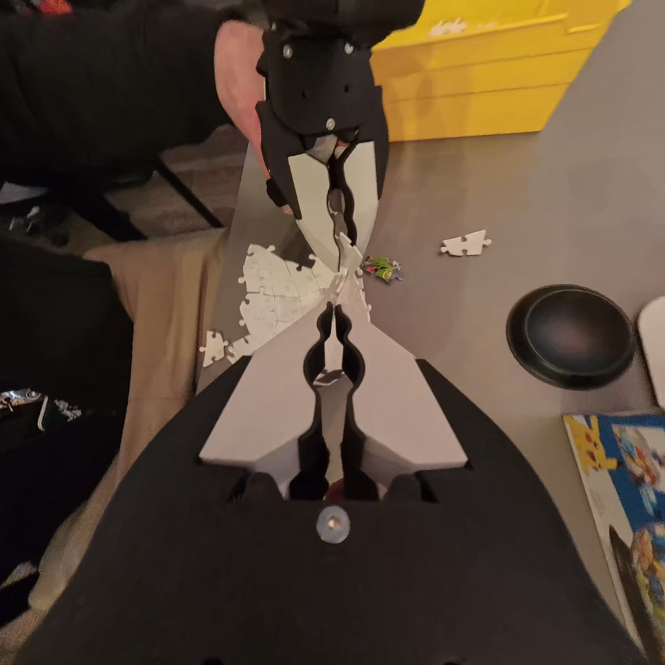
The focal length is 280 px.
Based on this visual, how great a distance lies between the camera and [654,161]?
0.26m

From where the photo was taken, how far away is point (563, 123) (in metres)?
0.29

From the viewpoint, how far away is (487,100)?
0.884 feet

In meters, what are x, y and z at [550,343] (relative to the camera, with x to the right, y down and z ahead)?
(0.178, 0.009, 0.228)

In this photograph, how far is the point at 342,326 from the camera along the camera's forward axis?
0.12 meters

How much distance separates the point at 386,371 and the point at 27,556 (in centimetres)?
43.5

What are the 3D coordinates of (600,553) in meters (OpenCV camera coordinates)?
(0.189, 0.156, 0.197)

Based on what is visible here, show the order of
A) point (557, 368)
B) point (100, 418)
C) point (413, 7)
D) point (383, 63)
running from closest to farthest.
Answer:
1. point (413, 7)
2. point (557, 368)
3. point (383, 63)
4. point (100, 418)

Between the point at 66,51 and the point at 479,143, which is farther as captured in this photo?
the point at 479,143

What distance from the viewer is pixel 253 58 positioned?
0.654 feet

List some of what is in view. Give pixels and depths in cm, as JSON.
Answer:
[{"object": "black stand", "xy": [570, 334], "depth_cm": 22.6}, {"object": "puzzle box", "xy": [629, 485], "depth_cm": 16.3}, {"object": "yellow bin", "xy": [468, 72], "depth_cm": 24.6}]

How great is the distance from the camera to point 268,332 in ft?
0.99

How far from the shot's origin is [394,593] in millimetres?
42

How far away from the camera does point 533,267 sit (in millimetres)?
259

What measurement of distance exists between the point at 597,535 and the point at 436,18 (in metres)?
0.57

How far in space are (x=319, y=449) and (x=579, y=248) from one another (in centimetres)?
29.8

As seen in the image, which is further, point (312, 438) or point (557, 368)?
point (557, 368)

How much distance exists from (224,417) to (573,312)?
278 millimetres
